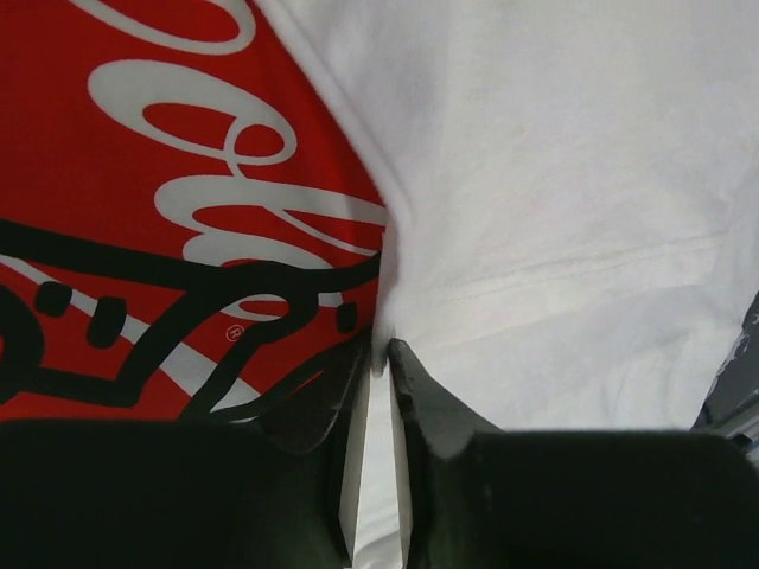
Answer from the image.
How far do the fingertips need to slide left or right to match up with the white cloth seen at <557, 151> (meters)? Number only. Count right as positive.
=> 0.058
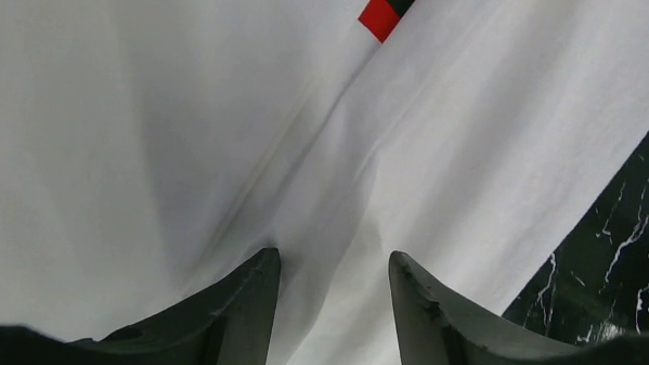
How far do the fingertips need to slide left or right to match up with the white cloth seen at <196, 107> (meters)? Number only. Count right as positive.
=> -0.043
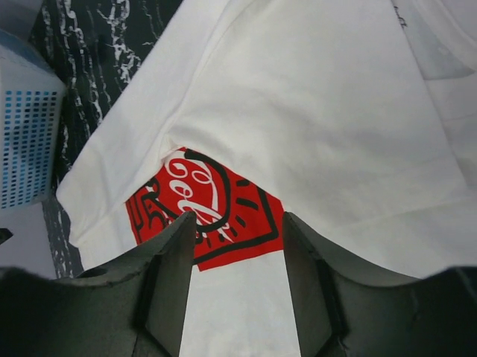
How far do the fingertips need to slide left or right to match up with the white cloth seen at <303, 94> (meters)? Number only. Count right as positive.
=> 0.048
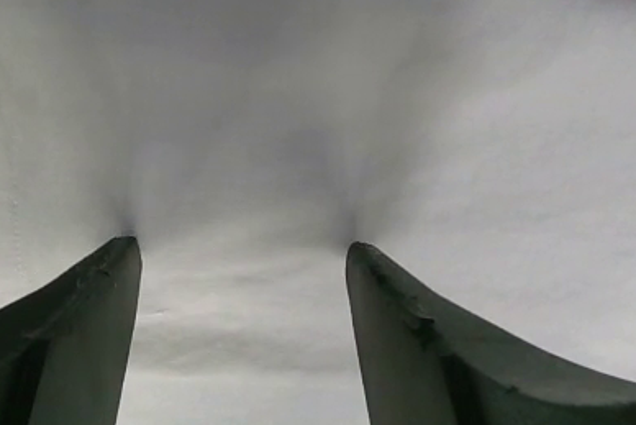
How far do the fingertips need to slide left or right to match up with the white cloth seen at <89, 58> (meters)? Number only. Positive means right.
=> -0.031
